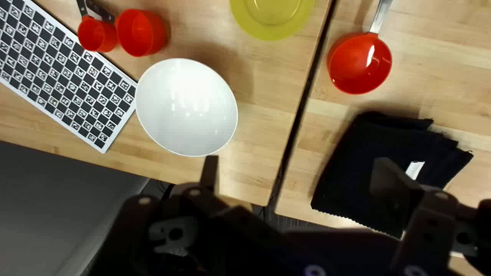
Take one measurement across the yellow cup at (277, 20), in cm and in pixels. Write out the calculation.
True size: about 10.9 cm
Edges: (235, 20), (307, 20)
Size in the image = 307 - 235 = 72 px
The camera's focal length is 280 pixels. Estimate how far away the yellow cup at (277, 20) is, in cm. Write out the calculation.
Depth = focal length * true size / size in the image = 280 * 10.9 / 72 = 42.4 cm
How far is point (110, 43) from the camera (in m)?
0.476
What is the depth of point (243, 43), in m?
0.469
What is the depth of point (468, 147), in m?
0.494
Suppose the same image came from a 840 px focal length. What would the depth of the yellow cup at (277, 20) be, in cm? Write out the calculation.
Depth = focal length * true size / size in the image = 840 * 10.9 / 72 = 127.2 cm
